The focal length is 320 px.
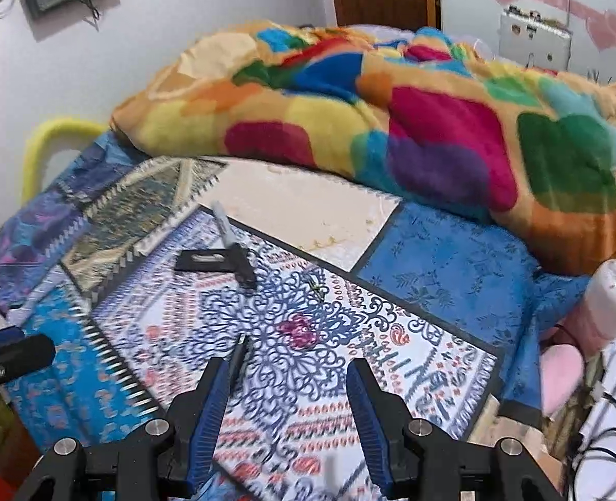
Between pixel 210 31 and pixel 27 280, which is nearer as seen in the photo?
pixel 27 280

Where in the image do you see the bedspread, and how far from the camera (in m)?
(438, 263), 0.252 m

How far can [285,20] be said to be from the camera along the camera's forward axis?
1.869m

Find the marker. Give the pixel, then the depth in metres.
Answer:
[225,230], 0.295 metres

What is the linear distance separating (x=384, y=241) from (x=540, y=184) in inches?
7.90

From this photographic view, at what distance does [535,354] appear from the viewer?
0.203 m

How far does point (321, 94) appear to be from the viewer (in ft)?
1.395

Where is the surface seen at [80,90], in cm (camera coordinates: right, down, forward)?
(-89.7, -70.0, 93.0)

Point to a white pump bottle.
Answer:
(611, 298)

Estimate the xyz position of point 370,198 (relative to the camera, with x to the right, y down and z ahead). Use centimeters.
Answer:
(6.2, -5.3, 31.3)

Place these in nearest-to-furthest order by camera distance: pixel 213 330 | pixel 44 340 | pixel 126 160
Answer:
1. pixel 44 340
2. pixel 213 330
3. pixel 126 160

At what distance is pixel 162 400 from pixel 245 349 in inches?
3.09

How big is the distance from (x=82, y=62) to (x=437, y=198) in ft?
4.562

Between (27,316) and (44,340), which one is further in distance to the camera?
(27,316)

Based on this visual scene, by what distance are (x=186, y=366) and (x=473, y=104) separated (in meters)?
0.410

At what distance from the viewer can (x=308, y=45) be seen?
0.662 m

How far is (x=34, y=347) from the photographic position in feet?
0.360

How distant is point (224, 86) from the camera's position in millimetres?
506

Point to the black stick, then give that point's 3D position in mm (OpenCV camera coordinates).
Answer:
(239, 355), at (-49, 74, 213)

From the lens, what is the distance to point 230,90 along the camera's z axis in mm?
482

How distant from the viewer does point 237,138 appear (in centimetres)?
43.4
